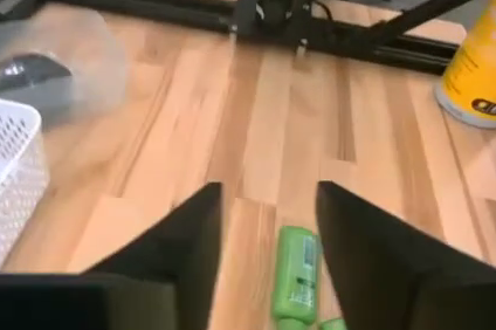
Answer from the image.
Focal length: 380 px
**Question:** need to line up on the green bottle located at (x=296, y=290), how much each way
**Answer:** 1.4 in to the right, 6.6 in down

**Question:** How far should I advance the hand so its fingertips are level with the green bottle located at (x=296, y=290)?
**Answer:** roughly 5.7 in

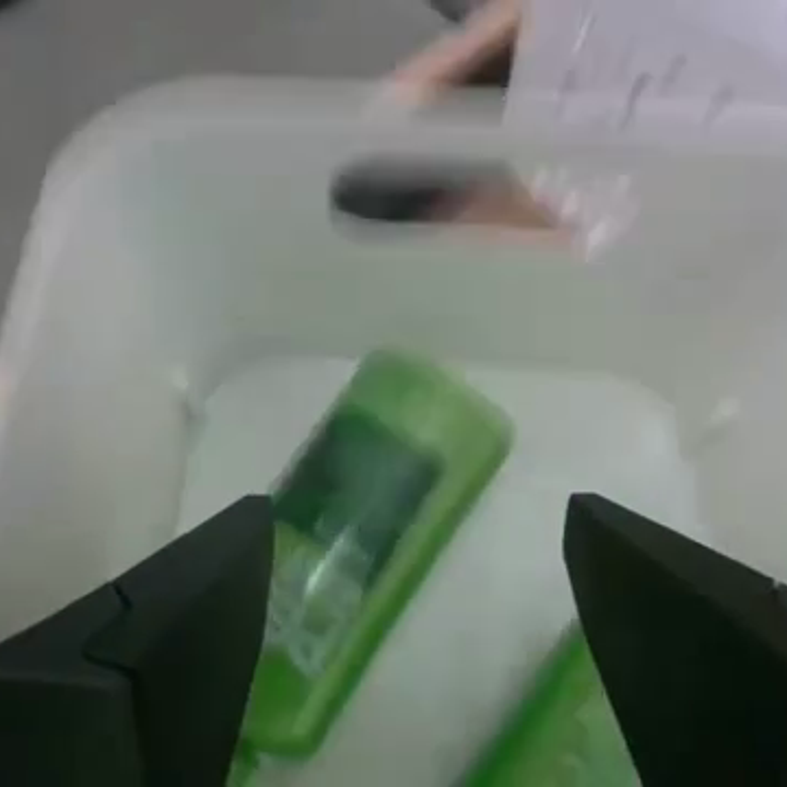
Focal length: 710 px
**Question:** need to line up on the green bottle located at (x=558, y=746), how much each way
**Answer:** 1.0 in to the right, 1.9 in down

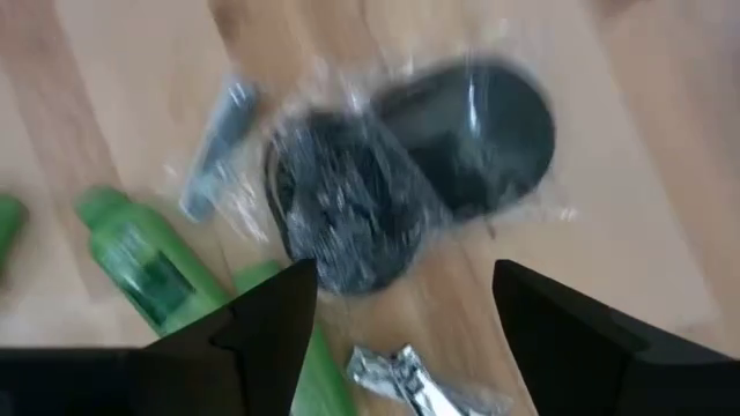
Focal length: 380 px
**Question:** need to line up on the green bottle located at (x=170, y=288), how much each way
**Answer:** 4.3 in to the left, 1.8 in down

